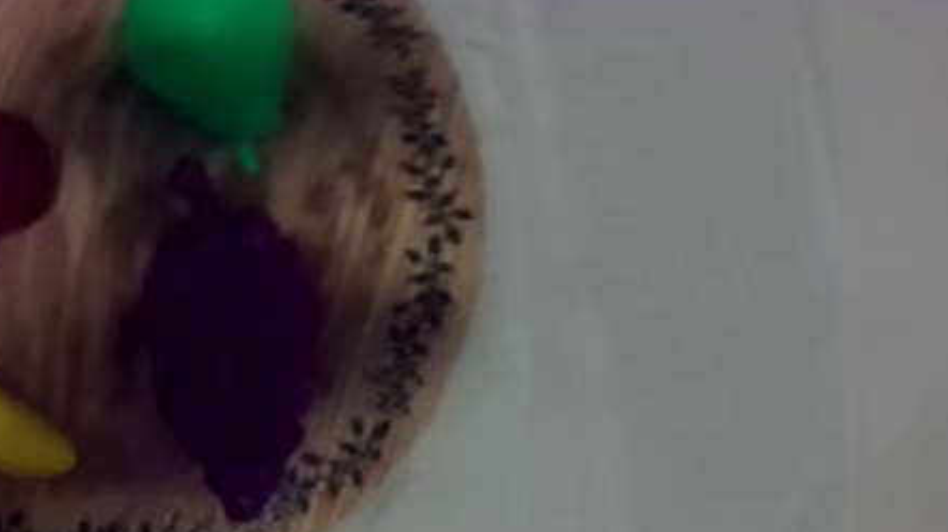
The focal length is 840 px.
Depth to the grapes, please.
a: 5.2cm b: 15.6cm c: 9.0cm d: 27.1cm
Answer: d
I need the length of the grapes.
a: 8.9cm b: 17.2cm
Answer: a
